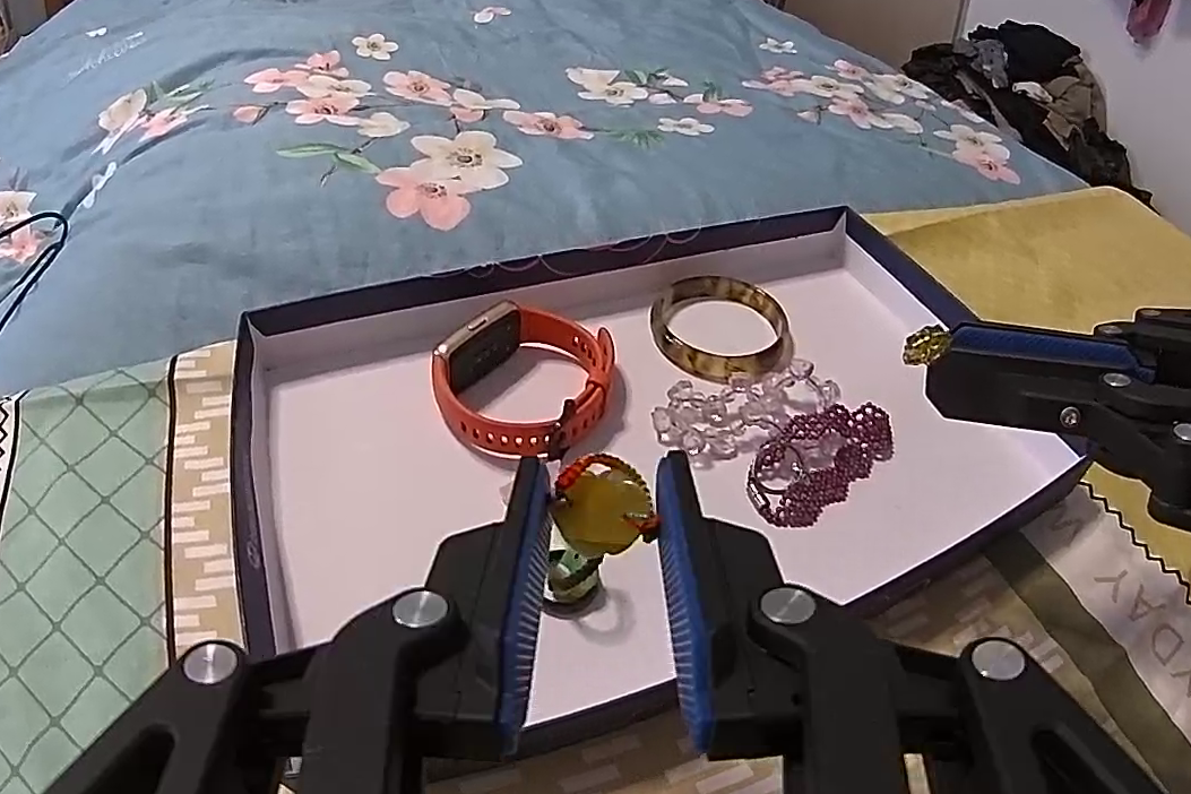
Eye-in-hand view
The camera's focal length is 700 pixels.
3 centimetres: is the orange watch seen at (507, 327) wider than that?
yes
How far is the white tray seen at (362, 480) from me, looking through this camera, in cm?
23
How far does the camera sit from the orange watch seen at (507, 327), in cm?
27
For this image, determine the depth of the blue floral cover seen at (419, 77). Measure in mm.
751
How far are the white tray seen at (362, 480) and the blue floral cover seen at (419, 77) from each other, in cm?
62
